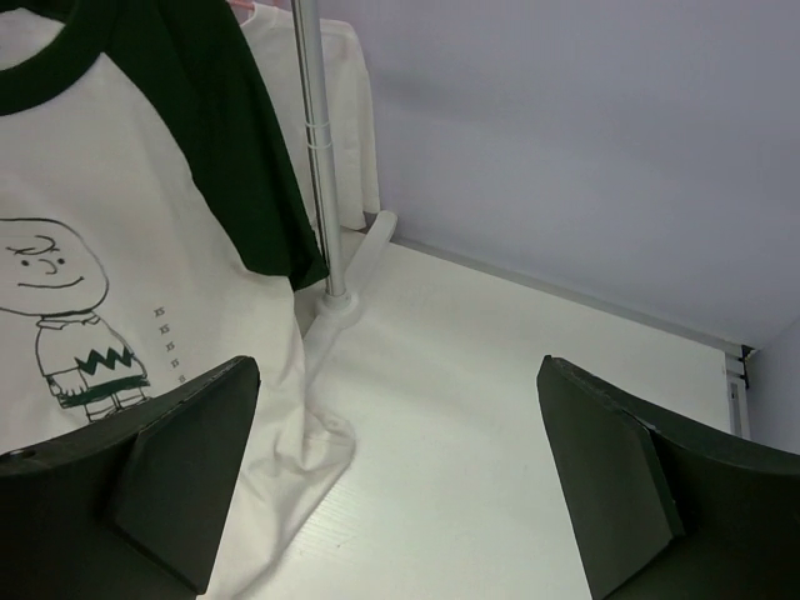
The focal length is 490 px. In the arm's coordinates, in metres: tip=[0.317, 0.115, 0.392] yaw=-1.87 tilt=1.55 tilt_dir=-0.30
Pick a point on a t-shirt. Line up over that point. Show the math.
T-shirt: at (268, 30)
Going straight down, the gripper lands at: (362, 591)
Offset right in the picture ≈ -0.118 m
Offset up in the picture ≈ 0.410 m
Picture right, in the arm's axes = (cos(yaw), sin(yaw)) = (cos(-1.87), sin(-1.87)) = (-0.295, -0.956)
Picture up, in the arm's axes = (-sin(yaw), cos(yaw)) = (0.956, -0.295)
Move = offset right · picture right + offset up · picture up = -0.118 · (-0.295, -0.956) + 0.410 · (0.956, -0.295) = (0.427, -0.008) m
New position = tip + move = (0.317, 0.115) + (0.427, -0.008) = (0.744, 0.107) m
Distance to move = √(0.427² + (-0.008)²) = 0.427 m
Lined up to begin with (within 0.02 m)? 0.427 ≥ 0.02, so no
